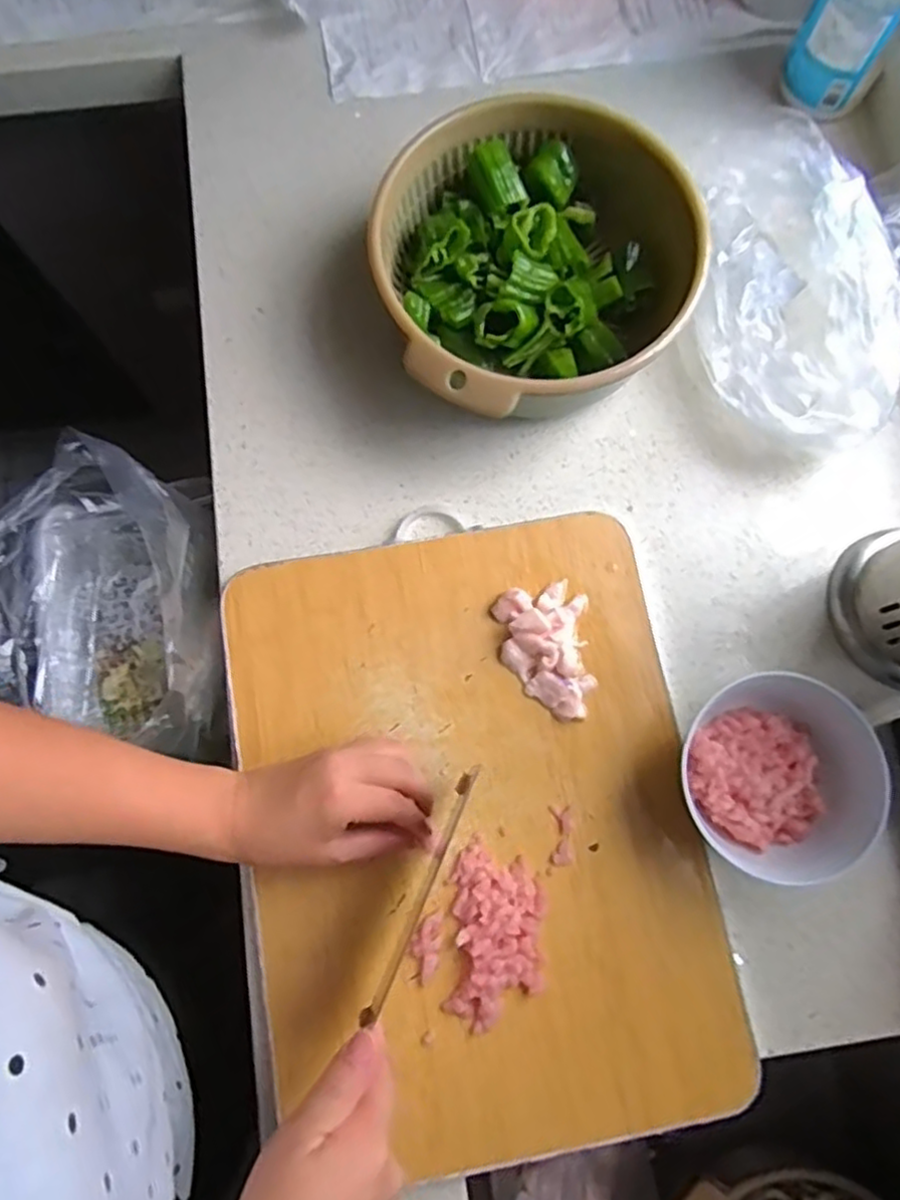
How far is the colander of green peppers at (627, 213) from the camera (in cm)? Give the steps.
Edges: (368, 256), (710, 256)
Actual size ≈ 25.5 cm
Apparent size = 710 - 368 = 342 px
Focal length ≈ 690 px
Depth = focal length * actual size / apparent size = 690 * 25.5 / 342 = 51.4 cm
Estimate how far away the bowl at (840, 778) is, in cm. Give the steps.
Edges: (785, 671), (785, 885)
Actual size ≈ 13.7 cm
Apparent size = 885 - 671 = 214 px
Depth = focal length * actual size / apparent size = 690 * 13.7 / 214 = 44.2 cm
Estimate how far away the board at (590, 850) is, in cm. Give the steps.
Edges: (428, 541), (531, 1162)
Actual size ≈ 41.8 cm
Apparent size = sqrt((531 - 428)^2 + (1162 - 541)^2) = 629 px
Depth = focal length * actual size / apparent size = 690 * 41.8 / 629 = 45.9 cm
